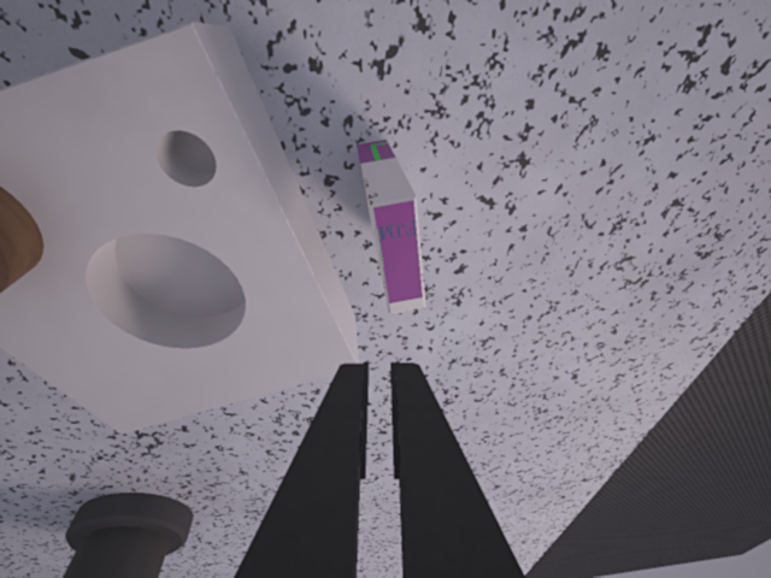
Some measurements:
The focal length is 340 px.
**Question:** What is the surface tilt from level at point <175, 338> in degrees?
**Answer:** 90 deg.

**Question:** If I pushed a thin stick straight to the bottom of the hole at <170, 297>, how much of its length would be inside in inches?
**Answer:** 0.8 inches.

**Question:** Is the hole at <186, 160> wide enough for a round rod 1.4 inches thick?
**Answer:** No.

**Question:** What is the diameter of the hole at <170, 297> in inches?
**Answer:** 2.2 inches.

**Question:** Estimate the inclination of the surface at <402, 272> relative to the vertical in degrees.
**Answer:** 90 deg.

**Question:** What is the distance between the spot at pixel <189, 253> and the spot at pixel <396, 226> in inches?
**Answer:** 3.9 inches.

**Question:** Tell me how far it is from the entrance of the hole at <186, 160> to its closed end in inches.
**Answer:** 0.6 inches.

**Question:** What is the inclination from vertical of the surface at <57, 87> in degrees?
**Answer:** 90 deg.

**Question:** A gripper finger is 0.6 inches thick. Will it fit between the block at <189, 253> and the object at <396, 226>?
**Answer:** Yes.

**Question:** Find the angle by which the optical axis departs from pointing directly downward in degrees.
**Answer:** 37 deg.

